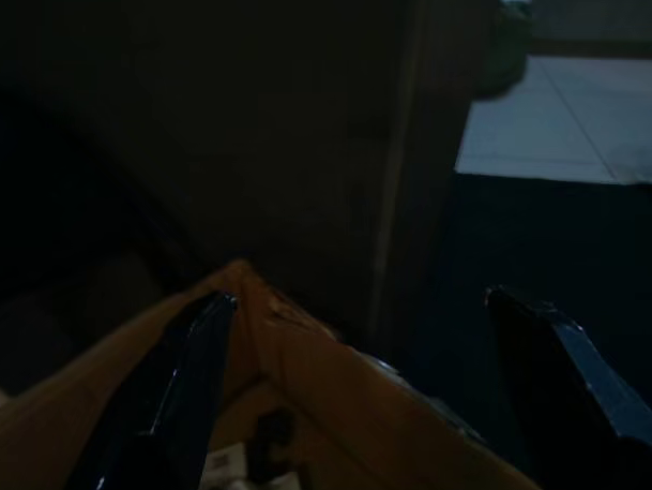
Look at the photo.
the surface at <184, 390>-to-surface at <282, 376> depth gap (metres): 0.384
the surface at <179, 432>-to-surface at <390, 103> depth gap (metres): 0.286
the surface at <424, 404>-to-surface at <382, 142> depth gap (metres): 0.075
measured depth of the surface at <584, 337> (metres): 0.079
